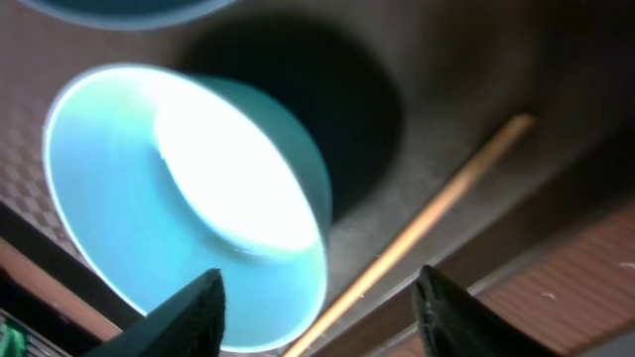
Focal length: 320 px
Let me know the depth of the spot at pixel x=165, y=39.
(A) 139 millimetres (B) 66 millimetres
A
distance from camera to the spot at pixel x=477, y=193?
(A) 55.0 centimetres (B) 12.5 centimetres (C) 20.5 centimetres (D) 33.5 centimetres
B
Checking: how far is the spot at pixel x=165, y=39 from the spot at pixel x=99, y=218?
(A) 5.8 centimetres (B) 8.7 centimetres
B
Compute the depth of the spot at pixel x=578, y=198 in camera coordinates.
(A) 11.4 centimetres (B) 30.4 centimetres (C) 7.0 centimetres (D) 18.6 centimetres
A
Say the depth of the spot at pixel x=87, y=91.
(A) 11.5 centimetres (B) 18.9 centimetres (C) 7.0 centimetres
A
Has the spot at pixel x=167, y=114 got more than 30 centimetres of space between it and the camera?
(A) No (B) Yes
A
